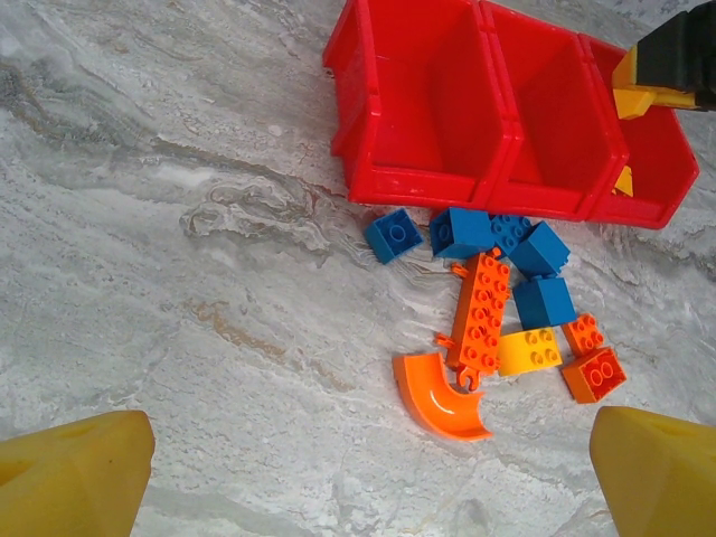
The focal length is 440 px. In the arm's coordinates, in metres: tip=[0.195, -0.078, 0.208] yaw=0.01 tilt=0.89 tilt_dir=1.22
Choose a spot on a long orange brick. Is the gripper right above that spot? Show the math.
Long orange brick: at (482, 311)
Where the gripper would land: (237, 437)
Offset right in the image ≈ 0.175 m
Offset up in the image ≈ 0.092 m
Image right, in the arm's axes = (cos(yaw), sin(yaw)) = (cos(0.01), sin(0.01)) = (1.000, 0.010)
Image up, in the arm's axes = (-sin(yaw), cos(yaw)) = (-0.010, 1.000)
Move = offset right · image right + offset up · image up = 0.175 · (1.000, 0.010) + 0.092 · (-0.010, 1.000) = (0.174, 0.094) m
Target = tip + move = (0.195, -0.078) + (0.174, 0.094) = (0.369, 0.016) m
Distance to move = √(0.174² + 0.094²) = 0.198 m
Lined up (within 0.02 m)? 0.198 ≥ 0.02, so no
